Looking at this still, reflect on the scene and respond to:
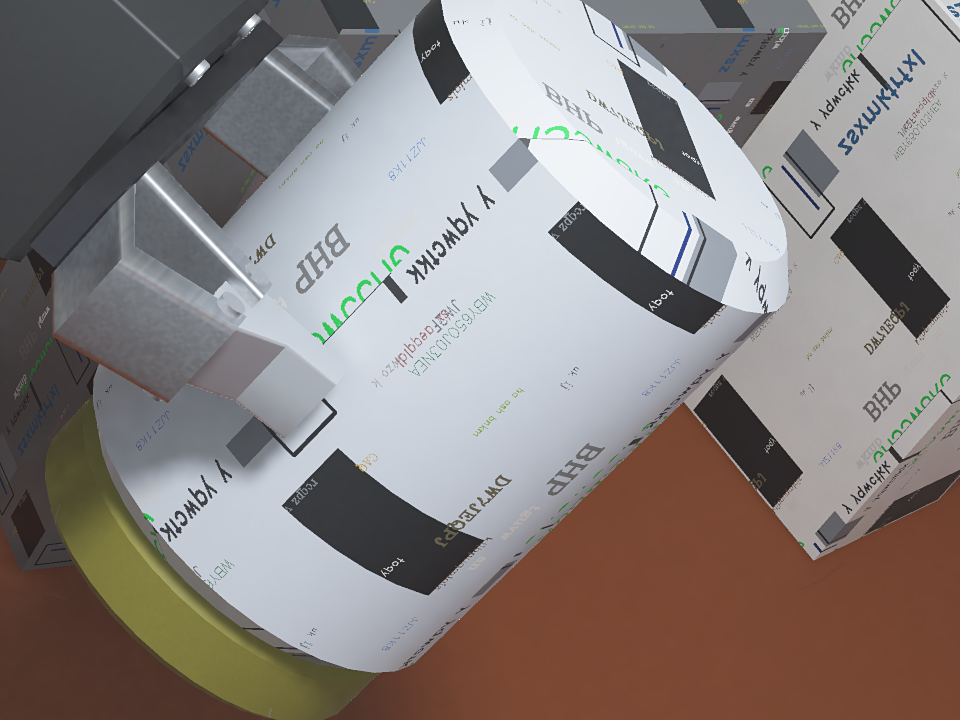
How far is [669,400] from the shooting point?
0.51m

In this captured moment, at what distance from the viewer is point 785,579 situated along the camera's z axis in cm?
88.5

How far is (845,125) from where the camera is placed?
2.778 ft

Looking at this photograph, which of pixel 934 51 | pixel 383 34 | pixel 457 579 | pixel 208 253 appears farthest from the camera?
pixel 934 51

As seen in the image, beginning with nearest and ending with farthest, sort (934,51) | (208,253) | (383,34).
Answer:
1. (208,253)
2. (383,34)
3. (934,51)

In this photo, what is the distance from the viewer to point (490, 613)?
2.697 ft

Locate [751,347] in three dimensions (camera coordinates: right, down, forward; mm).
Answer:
(79, -4, 890)

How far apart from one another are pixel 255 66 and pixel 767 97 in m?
0.20

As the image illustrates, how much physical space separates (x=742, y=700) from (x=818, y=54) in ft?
0.59

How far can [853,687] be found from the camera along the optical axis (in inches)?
34.18

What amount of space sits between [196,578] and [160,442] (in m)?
0.02

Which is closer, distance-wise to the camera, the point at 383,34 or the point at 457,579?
the point at 457,579

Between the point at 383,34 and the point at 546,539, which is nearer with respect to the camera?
the point at 383,34

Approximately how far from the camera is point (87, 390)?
2.378 feet

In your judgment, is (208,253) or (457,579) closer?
(208,253)

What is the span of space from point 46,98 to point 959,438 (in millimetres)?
450

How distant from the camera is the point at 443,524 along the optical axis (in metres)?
0.51

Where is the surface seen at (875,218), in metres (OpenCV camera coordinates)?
(0.110, -0.039, 0.847)

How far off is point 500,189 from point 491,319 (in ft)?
0.07

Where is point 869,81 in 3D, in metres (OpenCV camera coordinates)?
(0.107, -0.076, 0.837)

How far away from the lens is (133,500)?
0.52 meters

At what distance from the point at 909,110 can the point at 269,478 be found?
37.1cm

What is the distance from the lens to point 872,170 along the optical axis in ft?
2.77
